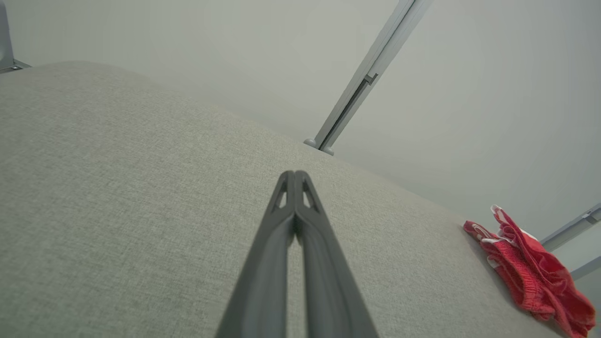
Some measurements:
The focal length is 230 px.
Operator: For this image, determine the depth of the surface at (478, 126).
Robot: 721 millimetres
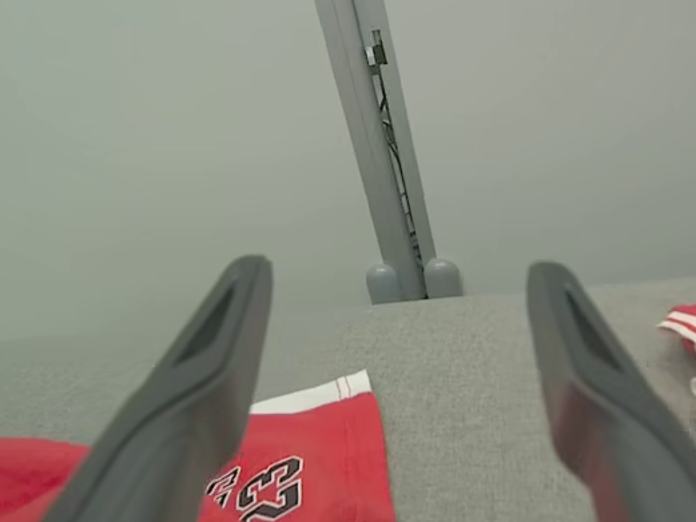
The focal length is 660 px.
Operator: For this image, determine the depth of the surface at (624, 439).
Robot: 73 millimetres
